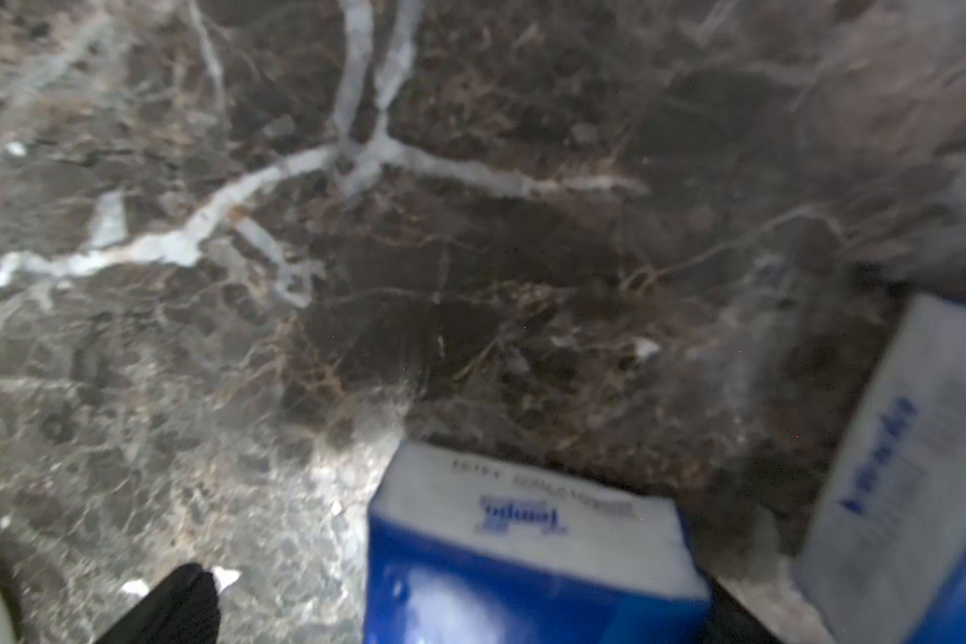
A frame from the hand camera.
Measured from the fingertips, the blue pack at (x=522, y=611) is 0.025 m away.
